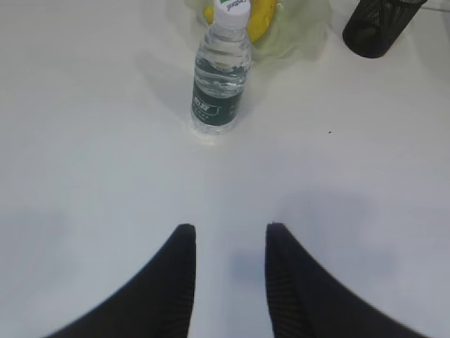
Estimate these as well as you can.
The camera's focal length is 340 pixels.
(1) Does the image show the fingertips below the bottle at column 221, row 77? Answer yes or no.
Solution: Yes
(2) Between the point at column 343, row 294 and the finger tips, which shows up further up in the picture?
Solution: The finger tips
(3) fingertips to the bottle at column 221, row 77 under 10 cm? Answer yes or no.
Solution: No
